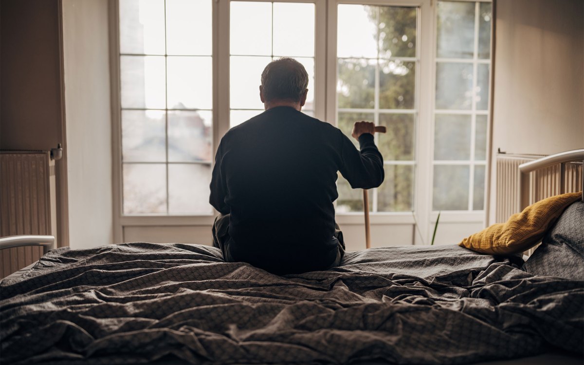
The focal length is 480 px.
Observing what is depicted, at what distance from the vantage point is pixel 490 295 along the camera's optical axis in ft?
4.55

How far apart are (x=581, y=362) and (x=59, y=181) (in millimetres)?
2724

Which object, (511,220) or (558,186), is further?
(558,186)

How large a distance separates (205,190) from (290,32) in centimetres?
140

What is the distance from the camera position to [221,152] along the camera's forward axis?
179cm

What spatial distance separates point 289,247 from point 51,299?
0.74m

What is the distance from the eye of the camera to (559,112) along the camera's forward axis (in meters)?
2.57

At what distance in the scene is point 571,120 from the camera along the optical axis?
2.48 metres

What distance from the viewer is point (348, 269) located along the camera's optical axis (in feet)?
5.54

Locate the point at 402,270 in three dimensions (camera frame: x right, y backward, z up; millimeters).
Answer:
(390, -1710, -311)

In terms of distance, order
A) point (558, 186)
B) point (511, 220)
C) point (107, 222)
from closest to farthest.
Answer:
point (511, 220) < point (558, 186) < point (107, 222)

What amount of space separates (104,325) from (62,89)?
209 centimetres

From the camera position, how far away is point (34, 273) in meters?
1.54

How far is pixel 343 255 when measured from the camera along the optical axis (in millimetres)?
1930

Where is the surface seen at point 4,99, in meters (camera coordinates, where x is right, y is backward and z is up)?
(-1.67, -2.80, 0.48)

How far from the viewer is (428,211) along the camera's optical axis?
12.8 feet

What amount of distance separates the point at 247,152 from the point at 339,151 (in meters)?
0.34

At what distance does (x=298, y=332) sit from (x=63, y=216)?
7.25 feet

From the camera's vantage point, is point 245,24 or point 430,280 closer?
point 430,280

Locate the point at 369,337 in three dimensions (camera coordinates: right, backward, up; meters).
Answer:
(0.18, -1.11, -0.36)

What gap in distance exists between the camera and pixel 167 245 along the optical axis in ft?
6.27

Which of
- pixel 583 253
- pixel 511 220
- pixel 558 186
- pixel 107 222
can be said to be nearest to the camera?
pixel 583 253

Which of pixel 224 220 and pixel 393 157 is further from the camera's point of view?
pixel 393 157
